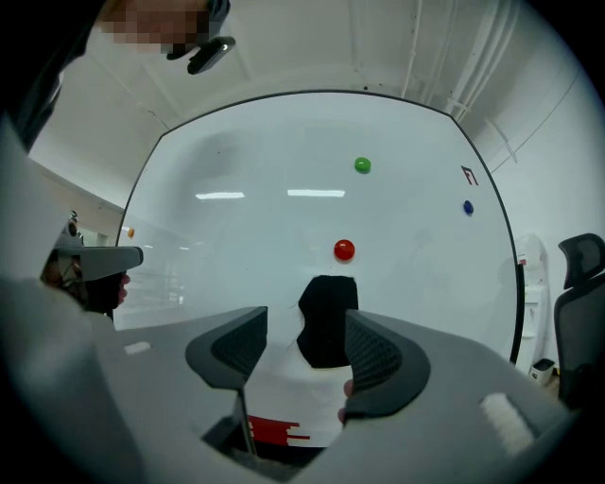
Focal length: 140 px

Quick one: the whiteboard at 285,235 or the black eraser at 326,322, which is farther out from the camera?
whiteboard

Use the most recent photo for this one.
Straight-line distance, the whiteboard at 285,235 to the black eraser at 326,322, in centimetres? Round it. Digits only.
14

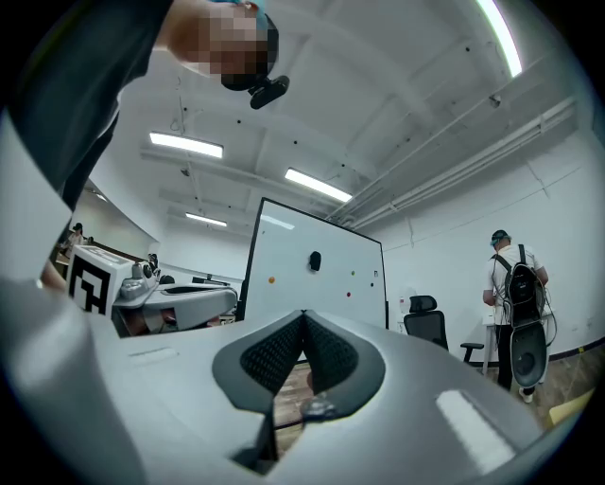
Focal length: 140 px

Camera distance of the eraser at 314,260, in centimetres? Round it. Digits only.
83

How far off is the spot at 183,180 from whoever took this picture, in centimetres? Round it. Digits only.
310

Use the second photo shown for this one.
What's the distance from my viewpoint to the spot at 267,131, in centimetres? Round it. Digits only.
220

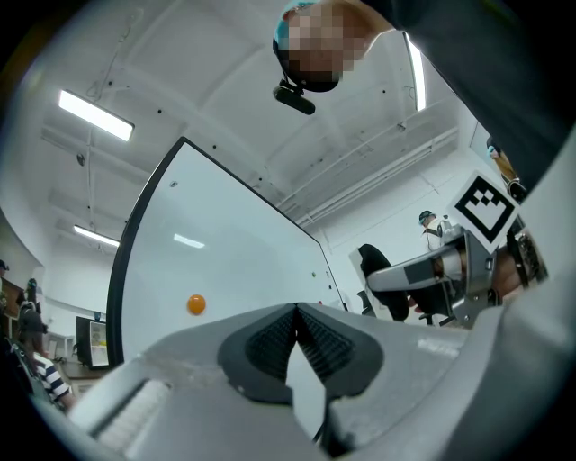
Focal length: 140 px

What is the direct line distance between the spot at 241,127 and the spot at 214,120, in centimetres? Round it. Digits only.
46

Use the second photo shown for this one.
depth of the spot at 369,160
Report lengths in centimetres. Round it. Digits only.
262

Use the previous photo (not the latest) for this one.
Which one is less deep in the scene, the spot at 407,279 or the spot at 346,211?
spot at 407,279

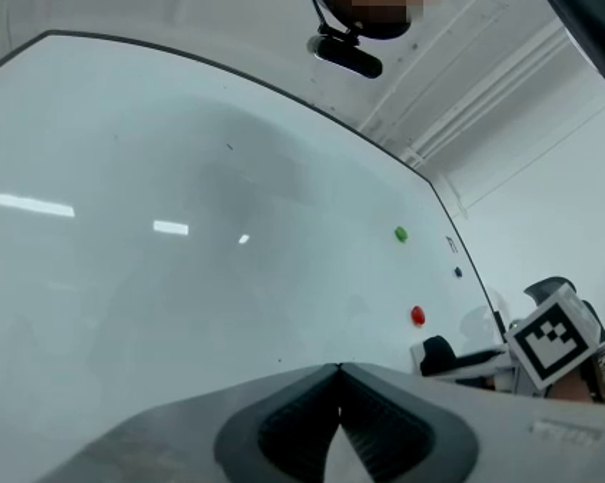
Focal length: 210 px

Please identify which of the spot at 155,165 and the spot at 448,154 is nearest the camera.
spot at 155,165

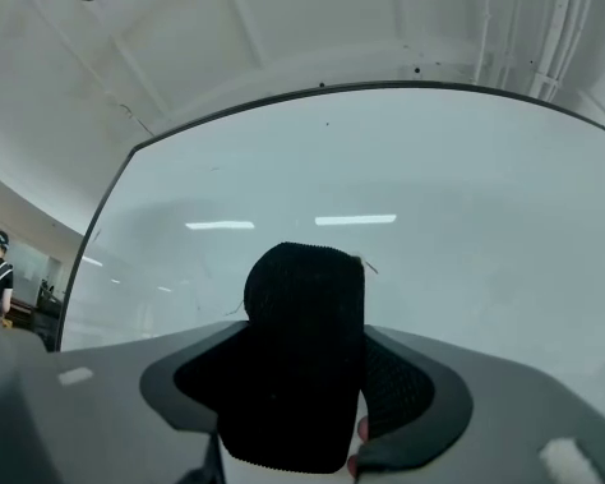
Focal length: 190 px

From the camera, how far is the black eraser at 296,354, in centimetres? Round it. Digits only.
9

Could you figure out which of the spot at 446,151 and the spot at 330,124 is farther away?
spot at 330,124

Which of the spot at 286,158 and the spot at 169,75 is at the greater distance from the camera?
spot at 169,75

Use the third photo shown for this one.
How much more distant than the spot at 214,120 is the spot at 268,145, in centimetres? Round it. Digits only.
64

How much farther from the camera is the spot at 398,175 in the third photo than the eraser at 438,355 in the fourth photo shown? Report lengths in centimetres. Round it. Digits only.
216

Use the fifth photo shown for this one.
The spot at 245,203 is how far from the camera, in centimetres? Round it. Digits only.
17

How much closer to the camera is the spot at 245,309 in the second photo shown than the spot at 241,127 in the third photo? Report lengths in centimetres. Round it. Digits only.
127

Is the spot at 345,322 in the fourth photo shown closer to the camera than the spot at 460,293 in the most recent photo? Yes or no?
No

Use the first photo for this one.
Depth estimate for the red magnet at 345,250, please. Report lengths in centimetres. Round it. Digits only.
19

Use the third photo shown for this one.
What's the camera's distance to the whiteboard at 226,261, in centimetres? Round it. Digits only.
28

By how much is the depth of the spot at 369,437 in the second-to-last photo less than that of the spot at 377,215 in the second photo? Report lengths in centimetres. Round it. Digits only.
281

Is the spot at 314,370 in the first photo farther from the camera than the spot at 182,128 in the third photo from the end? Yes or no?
No

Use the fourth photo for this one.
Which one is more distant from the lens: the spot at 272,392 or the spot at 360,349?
spot at 360,349

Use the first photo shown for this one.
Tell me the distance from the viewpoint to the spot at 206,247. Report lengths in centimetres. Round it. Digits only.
22

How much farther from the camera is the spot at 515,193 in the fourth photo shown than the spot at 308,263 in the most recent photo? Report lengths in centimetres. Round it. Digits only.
140

